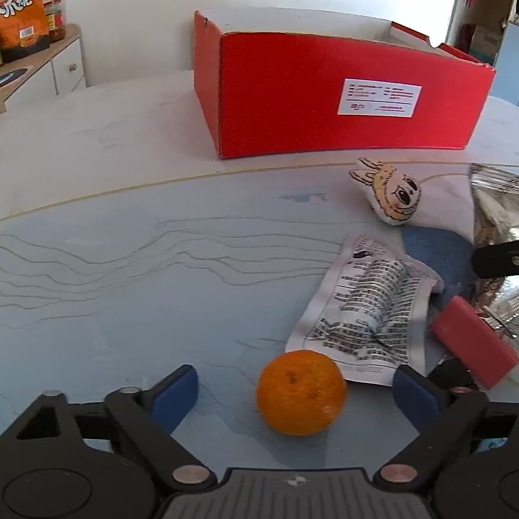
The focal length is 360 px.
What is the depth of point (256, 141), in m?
0.273
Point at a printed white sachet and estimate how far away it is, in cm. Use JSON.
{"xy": [370, 311], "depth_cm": 17.3}
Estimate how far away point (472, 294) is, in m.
0.209
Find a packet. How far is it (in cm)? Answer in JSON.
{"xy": [507, 216], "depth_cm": 17.9}
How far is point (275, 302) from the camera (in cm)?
19.3
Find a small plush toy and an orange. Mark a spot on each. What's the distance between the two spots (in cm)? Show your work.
Small plush toy: pixel (394, 197), depth ≈ 23.0 cm
Orange: pixel (299, 393), depth ≈ 13.0 cm
Difference in the image plane ≈ 12.0 cm
Depth difference = 23.0 − 13.0 = 10.0 cm
Straight-line distance = √(difference in the image plane² + depth difference²) = √(12.0² + 10.0²) = 15.6 cm
